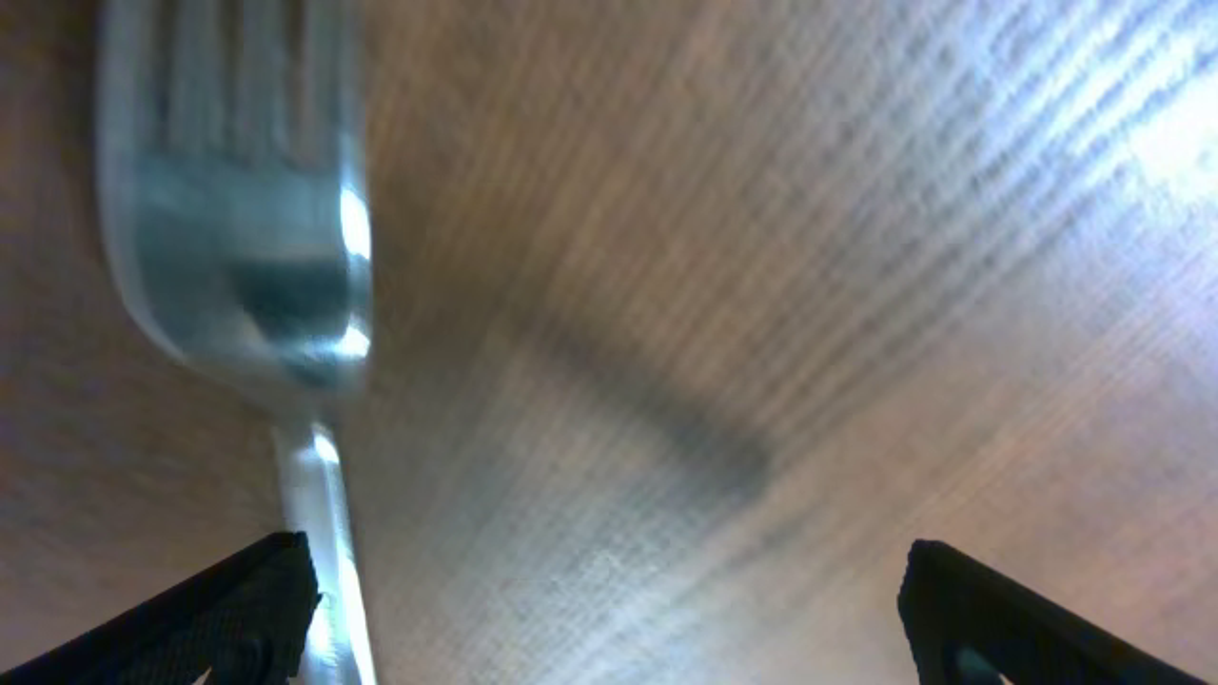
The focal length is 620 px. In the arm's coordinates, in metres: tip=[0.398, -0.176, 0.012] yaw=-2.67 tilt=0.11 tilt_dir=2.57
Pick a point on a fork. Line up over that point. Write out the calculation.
Fork: pixel (231, 155)
Spot straight below the gripper: (597, 478)
Gap right in the image ≈ -0.047 m
Gap up in the image ≈ 0.059 m
Image right, in the arm's axes = (cos(yaw), sin(yaw)) = (cos(-2.67), sin(-2.67)) = (-0.891, -0.454)
Image up, in the arm's axes = (-sin(yaw), cos(yaw)) = (0.454, -0.891)
Move = gap right × image right + gap up × image up = -0.047 × (-0.891, -0.454) + 0.059 × (0.454, -0.891) = (0.069, -0.031) m
Goal = tip + move = (0.398, -0.176) + (0.069, -0.031) = (0.467, -0.207) m
Length of the move = √(0.069² + (-0.031)²) = 0.076 m
Lined up already (within 0.02 m)? 0.076 ≥ 0.02, so no
